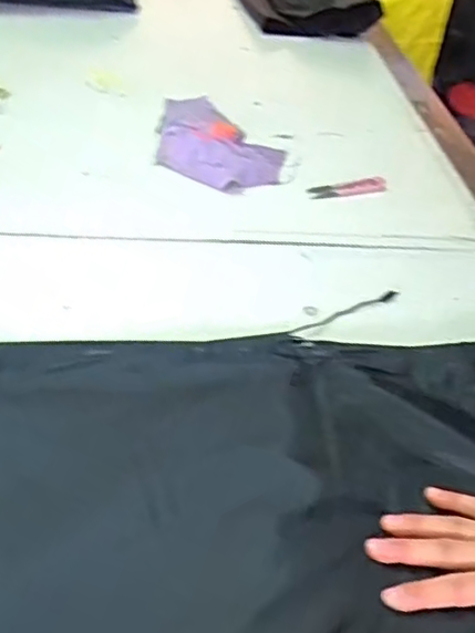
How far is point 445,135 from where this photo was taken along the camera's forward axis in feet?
3.14

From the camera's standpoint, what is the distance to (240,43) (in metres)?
1.20

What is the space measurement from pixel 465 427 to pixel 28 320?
38.8cm

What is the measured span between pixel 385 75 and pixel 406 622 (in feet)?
2.96

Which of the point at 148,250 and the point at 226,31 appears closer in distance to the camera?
the point at 148,250

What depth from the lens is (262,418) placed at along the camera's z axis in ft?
1.66

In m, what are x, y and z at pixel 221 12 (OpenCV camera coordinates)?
(-0.030, -0.584, 1.316)

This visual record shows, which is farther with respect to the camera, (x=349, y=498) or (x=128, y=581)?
(x=349, y=498)

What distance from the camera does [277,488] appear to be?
0.46 metres

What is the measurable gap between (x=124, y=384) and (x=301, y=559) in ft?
0.64

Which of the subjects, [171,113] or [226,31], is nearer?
[171,113]

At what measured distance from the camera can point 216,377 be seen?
1.761ft

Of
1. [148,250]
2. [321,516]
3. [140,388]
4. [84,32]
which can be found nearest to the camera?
[321,516]

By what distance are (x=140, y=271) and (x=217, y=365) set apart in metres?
0.15

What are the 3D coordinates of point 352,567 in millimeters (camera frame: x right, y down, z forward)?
(75, 163, 432)

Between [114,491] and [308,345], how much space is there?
0.21 meters

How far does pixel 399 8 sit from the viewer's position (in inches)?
69.40

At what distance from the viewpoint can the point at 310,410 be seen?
0.53 metres

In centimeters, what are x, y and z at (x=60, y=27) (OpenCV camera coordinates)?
(-30.3, -49.4, 117.1)

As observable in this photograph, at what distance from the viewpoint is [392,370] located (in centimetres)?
56.0

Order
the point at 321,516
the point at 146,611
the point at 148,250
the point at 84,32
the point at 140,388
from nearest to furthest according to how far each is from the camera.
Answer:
the point at 146,611
the point at 321,516
the point at 140,388
the point at 148,250
the point at 84,32

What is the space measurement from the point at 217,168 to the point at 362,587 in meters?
0.50

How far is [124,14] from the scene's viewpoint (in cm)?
120.5
